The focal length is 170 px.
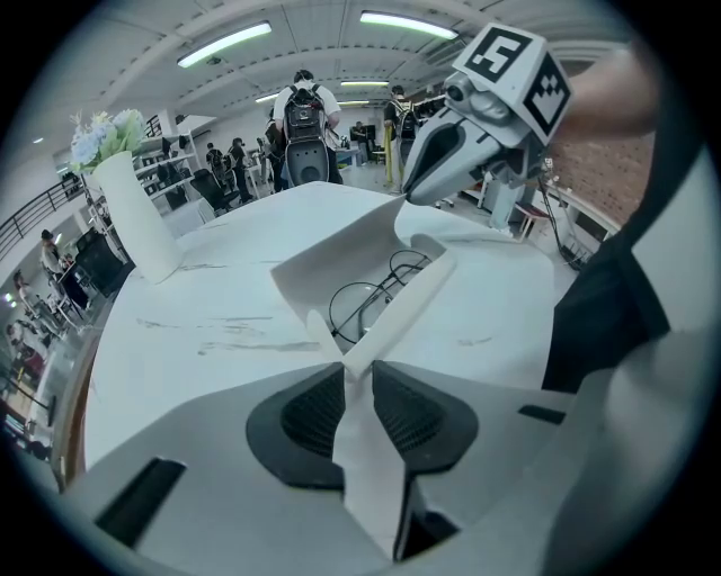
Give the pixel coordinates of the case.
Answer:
[339,264]

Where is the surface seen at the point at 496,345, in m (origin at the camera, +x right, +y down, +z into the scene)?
(0.112, 0.051, 0.108)

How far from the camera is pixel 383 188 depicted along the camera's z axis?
120.11 inches

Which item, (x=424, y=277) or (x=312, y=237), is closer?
(x=424, y=277)

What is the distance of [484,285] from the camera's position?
0.15 metres

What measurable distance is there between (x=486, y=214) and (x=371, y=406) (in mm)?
3025

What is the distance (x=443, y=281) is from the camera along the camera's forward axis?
6.36 inches

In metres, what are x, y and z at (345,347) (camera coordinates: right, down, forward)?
(-0.008, 0.051, 0.127)

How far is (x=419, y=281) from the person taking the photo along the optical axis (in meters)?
0.15

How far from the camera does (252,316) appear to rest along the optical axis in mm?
157

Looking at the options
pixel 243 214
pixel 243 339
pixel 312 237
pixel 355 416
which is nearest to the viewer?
pixel 355 416

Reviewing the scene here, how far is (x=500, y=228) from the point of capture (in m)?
1.62

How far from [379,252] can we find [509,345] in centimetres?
15.5

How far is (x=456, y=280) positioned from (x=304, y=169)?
143.4cm

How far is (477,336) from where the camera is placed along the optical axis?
0.12 m

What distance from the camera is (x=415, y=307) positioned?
0.14 meters

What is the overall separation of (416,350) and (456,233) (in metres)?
0.20

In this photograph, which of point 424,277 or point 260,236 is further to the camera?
point 260,236
